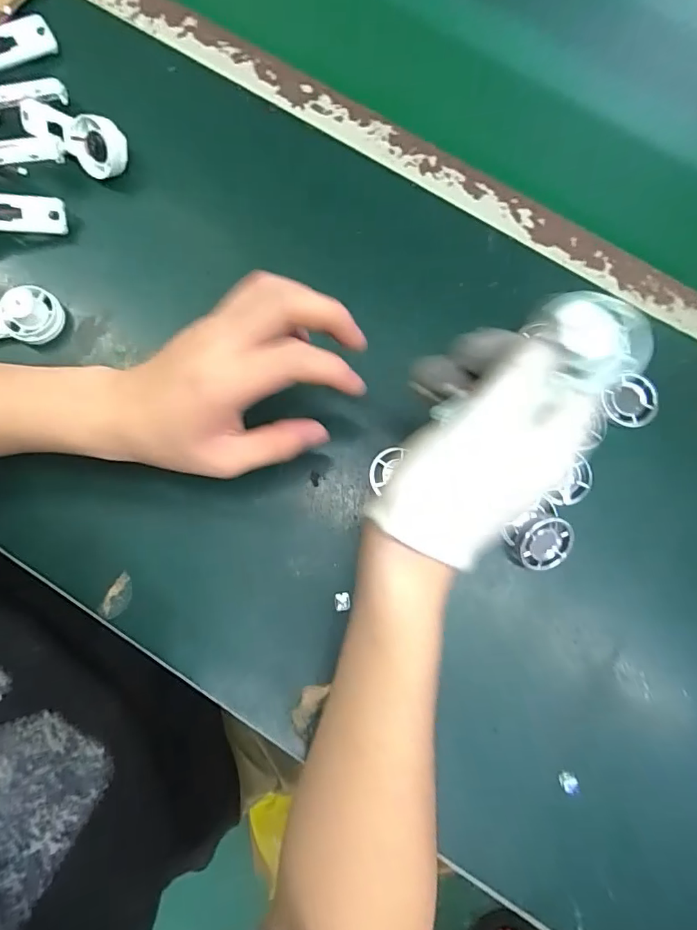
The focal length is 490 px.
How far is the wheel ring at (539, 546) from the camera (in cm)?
32.9
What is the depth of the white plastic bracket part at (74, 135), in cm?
37.8
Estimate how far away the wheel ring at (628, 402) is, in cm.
34.9
